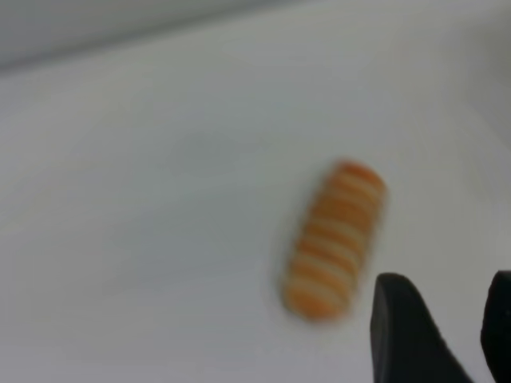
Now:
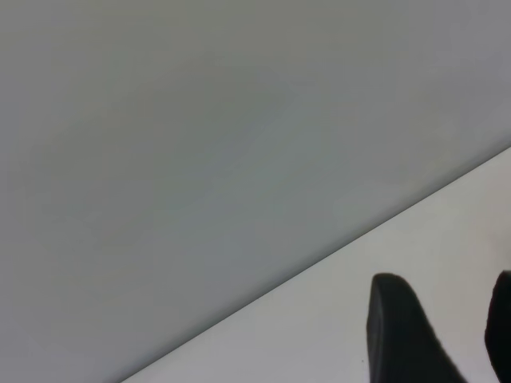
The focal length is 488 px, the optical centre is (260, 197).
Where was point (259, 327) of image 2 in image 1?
[236, 43]
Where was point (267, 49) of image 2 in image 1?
out of view
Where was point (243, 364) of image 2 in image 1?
[216, 66]
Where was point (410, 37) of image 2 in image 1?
out of view
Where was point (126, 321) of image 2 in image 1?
out of view
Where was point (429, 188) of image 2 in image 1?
out of view
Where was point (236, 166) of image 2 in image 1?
out of view
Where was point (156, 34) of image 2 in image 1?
out of view
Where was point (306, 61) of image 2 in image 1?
out of view
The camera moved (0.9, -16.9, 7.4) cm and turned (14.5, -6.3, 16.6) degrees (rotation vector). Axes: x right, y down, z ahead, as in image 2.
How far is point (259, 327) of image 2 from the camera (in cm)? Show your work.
Same point in image 1: (236, 43)
Lens distortion: small
Without the rotation = (236, 43) rotated by (-14.5, 6.3, -16.6) degrees = (265, 175)
Parallax in y = 175 − 327 = -152 px
Pixels from centre = 175 − 197 = -22 px
Depth = (focal length × move down − pixels from centre × move ahead) / parallax = (488 × (-16.9) − (-22) × 7.4) / (-152) = (-8247.2 − (-162.8)) / (-152) = -8084.4 / (-152) = 53.2 cm
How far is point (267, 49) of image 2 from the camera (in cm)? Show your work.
Same point in image 1: out of view, so can't triangulate
Depth by eye ≈ 38.8 cm
